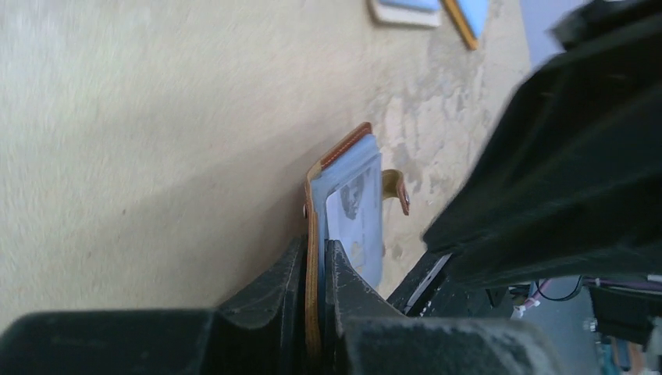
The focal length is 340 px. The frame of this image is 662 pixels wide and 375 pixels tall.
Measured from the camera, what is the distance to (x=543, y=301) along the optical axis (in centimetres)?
48.7

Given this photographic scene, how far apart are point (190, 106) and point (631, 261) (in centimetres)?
17.8

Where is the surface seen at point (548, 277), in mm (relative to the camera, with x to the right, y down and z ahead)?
(72, 30, 113)

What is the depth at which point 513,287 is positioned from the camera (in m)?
0.416

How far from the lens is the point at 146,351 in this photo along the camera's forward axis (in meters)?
0.030

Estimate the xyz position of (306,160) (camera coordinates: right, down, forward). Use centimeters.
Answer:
(-1.8, -1.8, 20.6)

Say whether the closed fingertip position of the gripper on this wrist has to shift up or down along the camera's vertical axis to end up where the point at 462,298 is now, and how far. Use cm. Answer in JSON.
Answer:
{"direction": "down", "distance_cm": 8.0}

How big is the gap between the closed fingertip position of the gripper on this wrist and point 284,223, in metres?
0.049

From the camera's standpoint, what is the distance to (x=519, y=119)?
0.127 metres

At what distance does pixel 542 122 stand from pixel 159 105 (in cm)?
15.4

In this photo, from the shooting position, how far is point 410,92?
0.289 m

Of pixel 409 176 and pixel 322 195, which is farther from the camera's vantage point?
pixel 409 176

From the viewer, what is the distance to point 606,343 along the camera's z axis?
71.3 cm

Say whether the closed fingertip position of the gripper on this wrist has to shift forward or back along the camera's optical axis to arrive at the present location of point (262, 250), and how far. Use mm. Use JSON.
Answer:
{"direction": "forward", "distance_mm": 33}

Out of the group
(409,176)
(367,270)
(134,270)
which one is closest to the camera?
(134,270)

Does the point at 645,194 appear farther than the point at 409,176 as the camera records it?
No

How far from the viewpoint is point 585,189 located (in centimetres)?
9.0

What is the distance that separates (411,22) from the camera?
0.283m

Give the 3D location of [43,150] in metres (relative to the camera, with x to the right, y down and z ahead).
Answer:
(-0.107, -0.015, 0.121)

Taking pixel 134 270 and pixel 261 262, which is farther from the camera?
pixel 261 262

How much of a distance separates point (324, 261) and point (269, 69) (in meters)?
0.125

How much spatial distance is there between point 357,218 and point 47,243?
0.132 m

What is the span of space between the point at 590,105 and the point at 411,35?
0.217 m

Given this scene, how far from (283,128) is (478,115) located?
0.895ft

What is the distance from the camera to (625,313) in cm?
67.1

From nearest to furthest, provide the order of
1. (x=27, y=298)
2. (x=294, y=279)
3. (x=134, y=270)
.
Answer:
(x=294, y=279) < (x=27, y=298) < (x=134, y=270)

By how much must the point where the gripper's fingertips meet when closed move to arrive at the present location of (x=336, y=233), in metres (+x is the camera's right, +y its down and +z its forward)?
(0.008, -0.004, 0.015)
